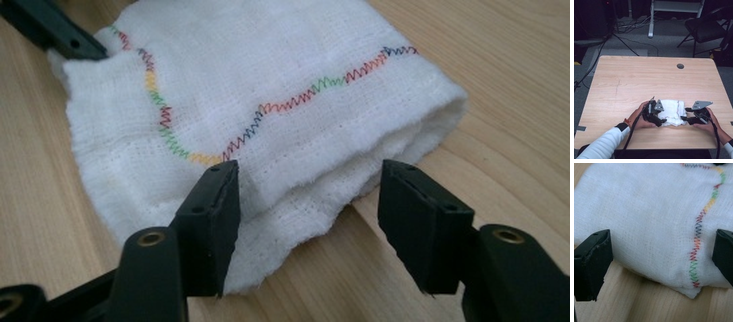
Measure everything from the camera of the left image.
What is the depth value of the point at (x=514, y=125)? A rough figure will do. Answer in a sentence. From the look of it, the point at (x=514, y=125) is 14 centimeters from the camera.
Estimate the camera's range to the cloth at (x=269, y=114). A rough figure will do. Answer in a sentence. In camera coordinates, the cloth at (x=269, y=114) has a depth of 11 centimeters.
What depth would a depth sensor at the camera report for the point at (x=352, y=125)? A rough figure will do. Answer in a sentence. The z-distance from the camera to the point at (x=352, y=125) is 11 centimeters.
